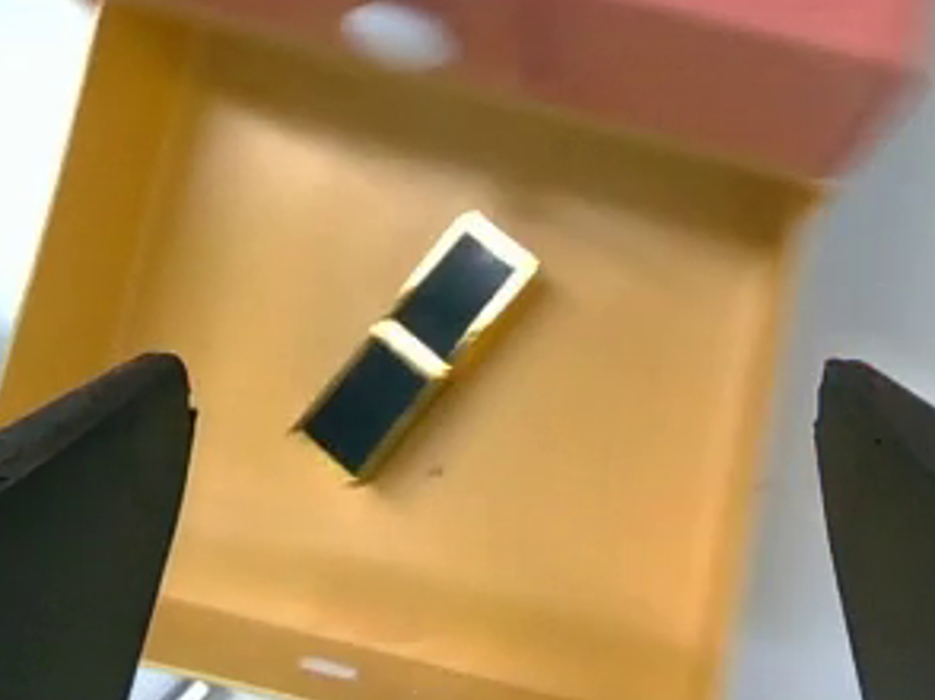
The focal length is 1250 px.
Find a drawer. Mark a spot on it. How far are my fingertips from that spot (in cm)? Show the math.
Where the fingertips would meet: at (497, 387), depth ≈ 14.9 cm
Drawer: at (523, 593), depth ≈ 33.2 cm
Ahead = object depth - fingertip depth = 33.2 - 14.9 = 18.3 cm
Right of the fingertips ≈ 0.0 cm
Down from the fingertips ≈ 7.9 cm
Straight-line distance = √(ahead² + right² + down²) = √(18.3² + 0.0² + 7.9²) = 19.9 cm
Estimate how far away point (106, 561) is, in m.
0.121
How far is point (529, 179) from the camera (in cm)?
35.1
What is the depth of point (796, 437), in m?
0.407
